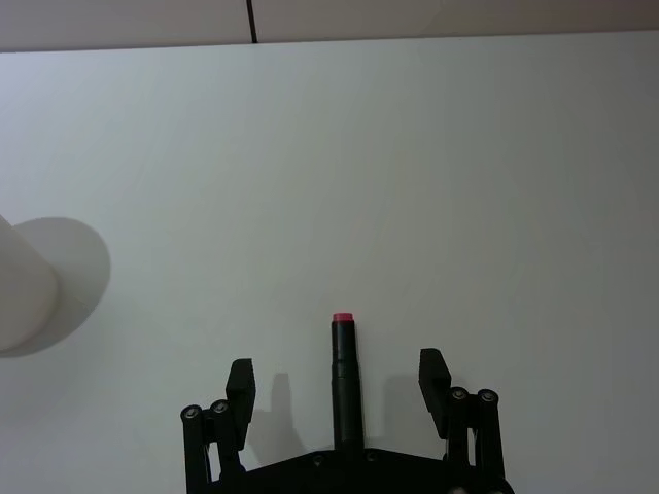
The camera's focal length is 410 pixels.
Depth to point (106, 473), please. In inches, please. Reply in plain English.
The camera sees point (106, 473) at a depth of 8.3 inches.
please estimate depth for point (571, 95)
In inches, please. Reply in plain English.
Point (571, 95) lies at roughly 13.9 inches from the camera.
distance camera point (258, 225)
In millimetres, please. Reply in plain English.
From the viewpoint of this photo, point (258, 225) is 283 millimetres away.
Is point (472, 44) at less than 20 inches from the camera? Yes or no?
Yes
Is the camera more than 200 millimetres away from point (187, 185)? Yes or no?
Yes
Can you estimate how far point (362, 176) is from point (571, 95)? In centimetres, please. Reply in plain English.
The segment joining point (571, 95) and point (362, 176) has a length of 21.0 centimetres.
